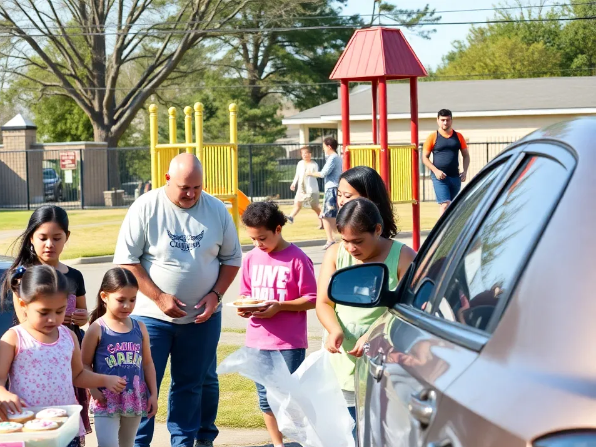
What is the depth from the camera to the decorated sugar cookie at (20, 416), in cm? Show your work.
Edge pixels: (8, 420), (33, 411)
Real size parallel to the image plane ≈ 9.2 cm
Size in pixels = √((33 − 8)² + (420 − 411)²) = 27 px
Focal length ≈ 880 px
Distance = focal length × real size ÷ size in pixels = 880 × 9.2 ÷ 27 = 299.9 cm
